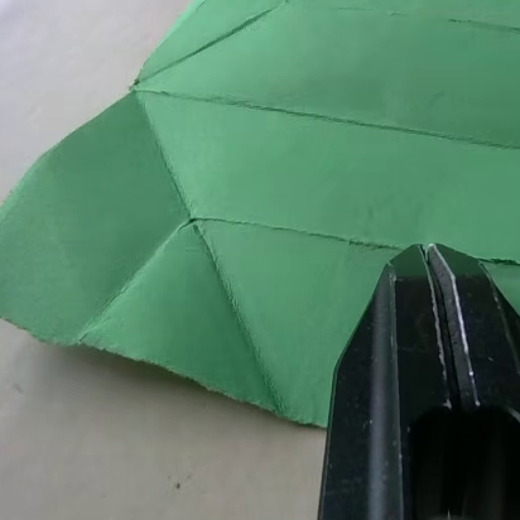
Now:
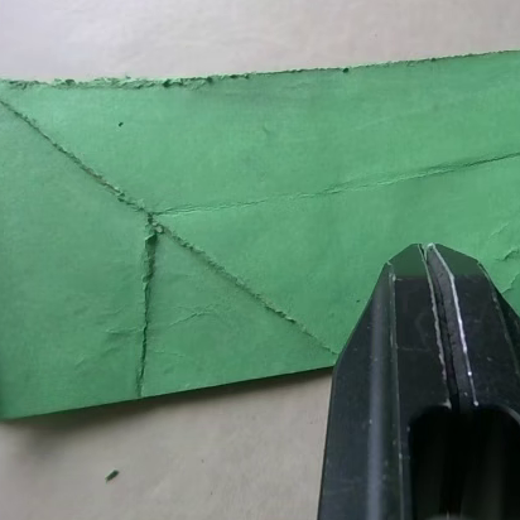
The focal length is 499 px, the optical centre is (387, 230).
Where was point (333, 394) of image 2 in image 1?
on the gripper
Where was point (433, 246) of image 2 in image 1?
on the gripper
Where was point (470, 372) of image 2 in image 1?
on the gripper
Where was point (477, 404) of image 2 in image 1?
on the gripper
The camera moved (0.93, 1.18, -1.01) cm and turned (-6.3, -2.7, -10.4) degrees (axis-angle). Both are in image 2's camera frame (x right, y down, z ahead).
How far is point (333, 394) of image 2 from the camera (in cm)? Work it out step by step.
Same point in image 1: it moves with the camera, so can't triangulate
Estimated depth ≈ 6.4 cm
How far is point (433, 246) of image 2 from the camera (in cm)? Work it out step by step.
Same point in image 1: it moves with the camera, so can't triangulate
Estimated depth ≈ 8.5 cm
